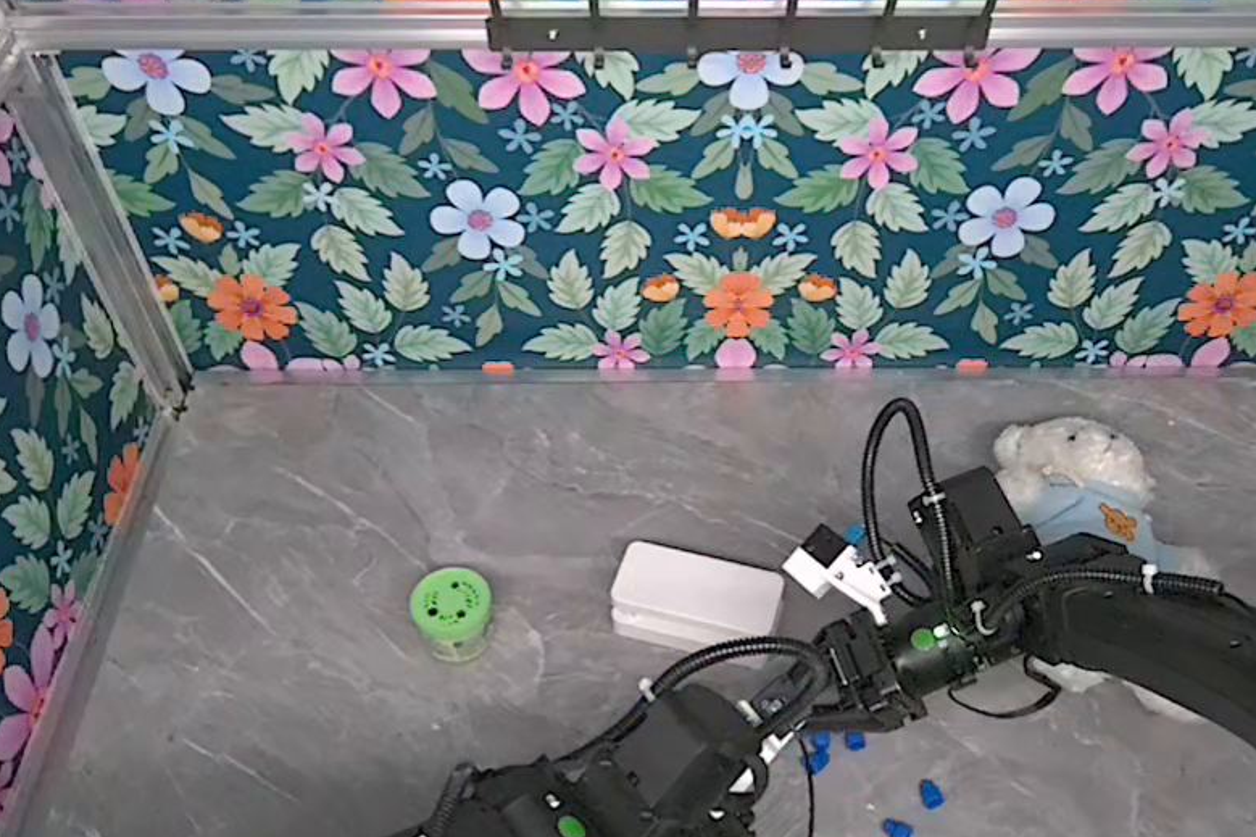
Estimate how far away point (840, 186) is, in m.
1.097
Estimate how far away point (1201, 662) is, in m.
0.586
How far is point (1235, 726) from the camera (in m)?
0.564
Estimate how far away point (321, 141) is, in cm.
105.1
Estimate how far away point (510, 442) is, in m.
1.172
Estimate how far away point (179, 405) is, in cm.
123.9
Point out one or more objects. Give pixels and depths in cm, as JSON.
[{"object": "black hook rail", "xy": [692, 28], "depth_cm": 93.8}, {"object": "green lidded small jar", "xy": [450, 607], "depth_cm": 99.3}]
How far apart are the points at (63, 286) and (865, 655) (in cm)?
80.5
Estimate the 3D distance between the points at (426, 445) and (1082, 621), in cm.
69.2
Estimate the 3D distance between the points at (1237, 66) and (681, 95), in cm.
47.1
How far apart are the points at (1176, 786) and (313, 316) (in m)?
0.918
